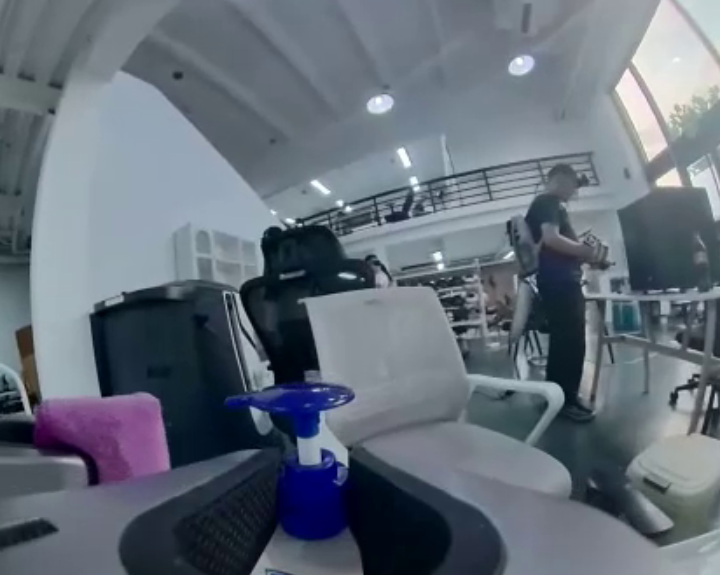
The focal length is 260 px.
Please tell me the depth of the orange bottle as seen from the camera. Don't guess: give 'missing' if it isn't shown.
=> missing
